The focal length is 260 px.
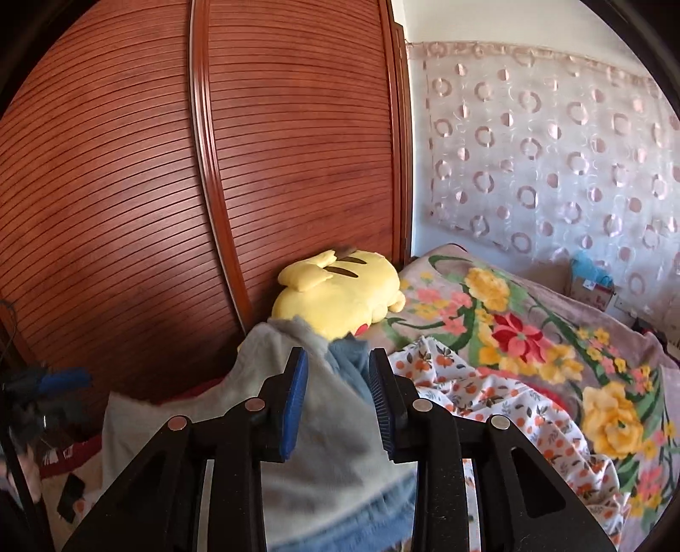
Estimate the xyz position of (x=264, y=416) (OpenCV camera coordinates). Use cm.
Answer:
(-2.3, 3.9, 7.2)

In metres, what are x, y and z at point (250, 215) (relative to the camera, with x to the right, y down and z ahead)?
(-0.228, -0.191, 0.636)

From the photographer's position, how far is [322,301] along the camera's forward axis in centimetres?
60.2

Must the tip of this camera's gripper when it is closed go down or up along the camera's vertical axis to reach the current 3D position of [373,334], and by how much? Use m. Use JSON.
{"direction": "down", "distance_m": 0.081}

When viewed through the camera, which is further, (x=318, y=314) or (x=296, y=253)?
(x=296, y=253)

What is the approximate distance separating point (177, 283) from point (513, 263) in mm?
1872

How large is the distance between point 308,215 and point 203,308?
1.343 ft

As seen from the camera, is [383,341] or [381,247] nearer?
[383,341]

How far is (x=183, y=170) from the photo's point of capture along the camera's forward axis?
0.497 meters

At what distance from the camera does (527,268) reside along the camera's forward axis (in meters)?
1.432

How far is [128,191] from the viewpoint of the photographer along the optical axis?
420 mm

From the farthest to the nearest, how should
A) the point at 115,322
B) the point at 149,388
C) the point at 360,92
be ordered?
the point at 360,92 → the point at 149,388 → the point at 115,322

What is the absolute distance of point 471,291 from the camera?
0.846m

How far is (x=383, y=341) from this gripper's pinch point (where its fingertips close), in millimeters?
542

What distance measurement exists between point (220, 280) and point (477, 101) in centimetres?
179.7

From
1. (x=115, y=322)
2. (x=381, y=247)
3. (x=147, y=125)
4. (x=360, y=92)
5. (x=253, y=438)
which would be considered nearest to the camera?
(x=253, y=438)

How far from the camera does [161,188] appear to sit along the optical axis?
1.566 ft

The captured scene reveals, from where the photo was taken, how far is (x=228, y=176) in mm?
553

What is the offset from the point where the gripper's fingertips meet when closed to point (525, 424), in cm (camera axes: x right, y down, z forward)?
(37.0, 23.2, 23.9)

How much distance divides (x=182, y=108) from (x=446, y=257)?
3.531 feet

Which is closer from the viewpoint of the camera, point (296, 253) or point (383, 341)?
point (383, 341)

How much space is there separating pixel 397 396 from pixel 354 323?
0.573 meters

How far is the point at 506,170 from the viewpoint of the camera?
129.7 cm

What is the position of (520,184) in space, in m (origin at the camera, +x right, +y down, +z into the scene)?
(1.150, -0.660, 1.264)

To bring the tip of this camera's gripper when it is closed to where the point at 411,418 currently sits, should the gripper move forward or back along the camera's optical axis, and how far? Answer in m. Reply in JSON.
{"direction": "back", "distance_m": 0.058}

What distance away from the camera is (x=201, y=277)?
2.077 feet

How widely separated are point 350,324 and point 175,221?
0.504 meters
